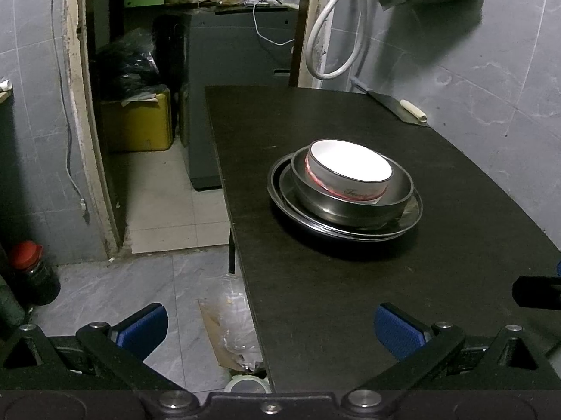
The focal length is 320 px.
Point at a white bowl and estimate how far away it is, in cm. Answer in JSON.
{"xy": [345, 168], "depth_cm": 28.4}
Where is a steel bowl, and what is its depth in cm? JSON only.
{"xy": [337, 210], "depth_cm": 27.6}
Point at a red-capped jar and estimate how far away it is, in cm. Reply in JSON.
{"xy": [41, 282], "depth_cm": 93.1}
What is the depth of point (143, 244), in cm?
125.5
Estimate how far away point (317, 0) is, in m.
0.782
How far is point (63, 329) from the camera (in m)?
0.915
